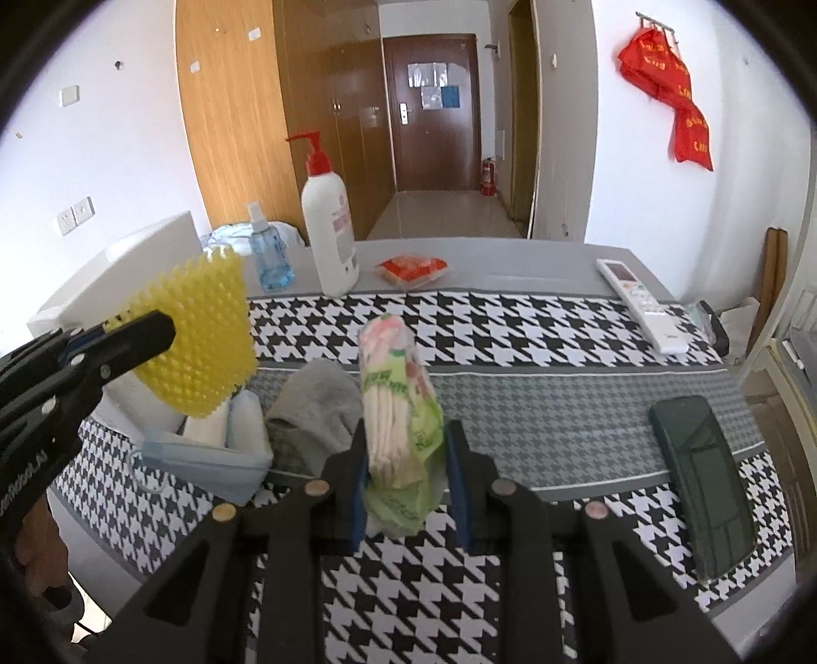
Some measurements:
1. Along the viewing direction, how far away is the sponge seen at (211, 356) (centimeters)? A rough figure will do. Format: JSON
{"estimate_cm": 14}
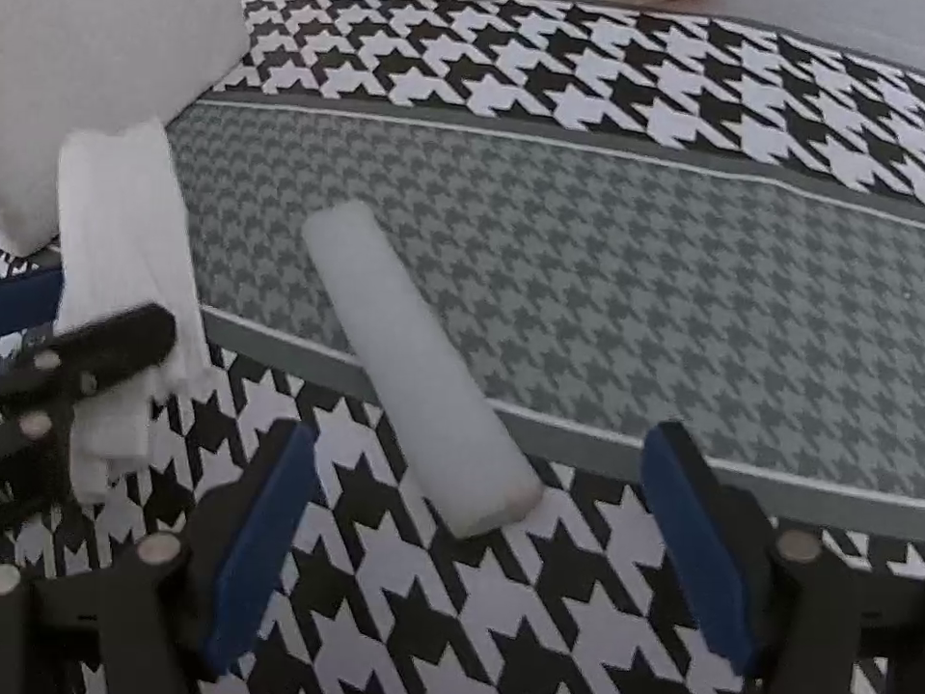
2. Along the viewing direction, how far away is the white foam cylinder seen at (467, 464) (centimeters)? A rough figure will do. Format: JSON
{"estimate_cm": 12}
